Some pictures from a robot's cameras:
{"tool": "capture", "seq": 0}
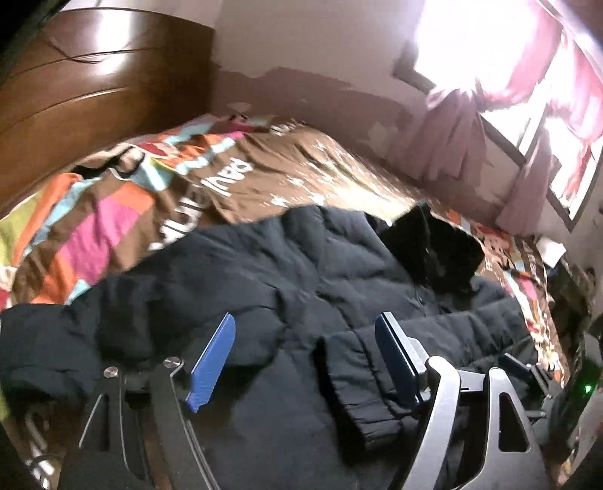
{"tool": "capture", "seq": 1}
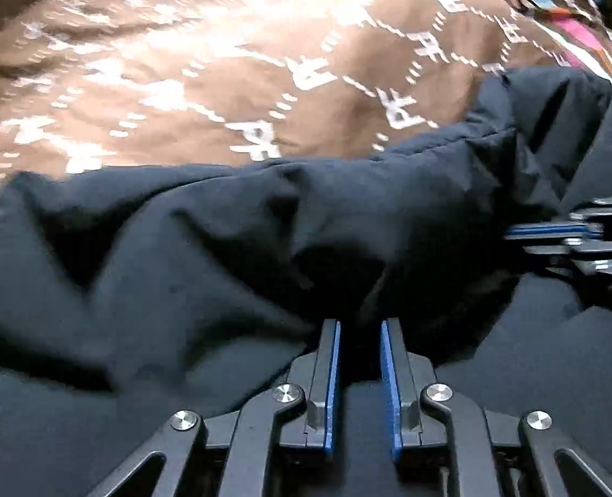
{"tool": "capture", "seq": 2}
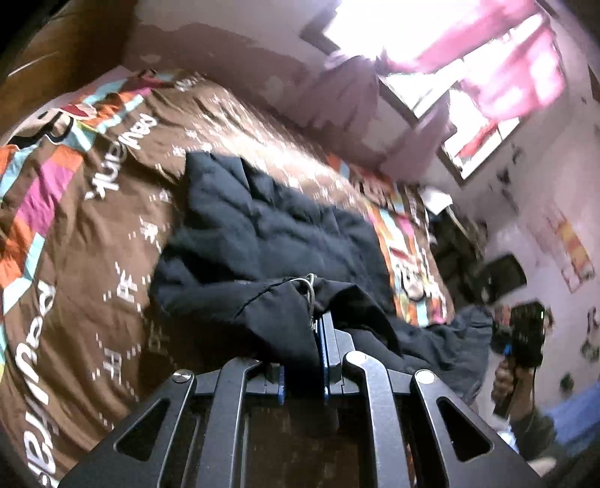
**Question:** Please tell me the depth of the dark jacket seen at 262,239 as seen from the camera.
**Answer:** 35.8 centimeters

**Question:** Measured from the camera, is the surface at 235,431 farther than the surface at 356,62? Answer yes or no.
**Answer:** No

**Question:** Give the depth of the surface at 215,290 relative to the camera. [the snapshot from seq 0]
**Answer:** 16.9 centimeters

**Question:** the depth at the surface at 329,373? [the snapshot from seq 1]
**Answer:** 8.3 centimeters

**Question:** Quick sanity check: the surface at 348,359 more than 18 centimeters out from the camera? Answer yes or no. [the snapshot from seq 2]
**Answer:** No

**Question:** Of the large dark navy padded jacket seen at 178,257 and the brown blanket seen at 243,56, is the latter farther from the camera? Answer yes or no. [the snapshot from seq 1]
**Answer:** Yes

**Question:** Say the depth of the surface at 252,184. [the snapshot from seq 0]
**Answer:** 46.0 centimeters

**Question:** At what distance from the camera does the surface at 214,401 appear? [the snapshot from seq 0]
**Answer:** 11.9 centimeters

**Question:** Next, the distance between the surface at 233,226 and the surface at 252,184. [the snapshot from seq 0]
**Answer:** 19.8 centimeters

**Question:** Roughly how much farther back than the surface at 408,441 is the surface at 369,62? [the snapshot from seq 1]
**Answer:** 15.2 centimeters

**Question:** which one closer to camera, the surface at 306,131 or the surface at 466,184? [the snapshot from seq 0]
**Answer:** The surface at 306,131

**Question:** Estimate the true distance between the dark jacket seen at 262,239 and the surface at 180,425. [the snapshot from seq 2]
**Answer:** 32.3 centimeters

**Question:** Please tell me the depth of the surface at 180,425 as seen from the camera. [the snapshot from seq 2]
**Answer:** 4.4 centimeters

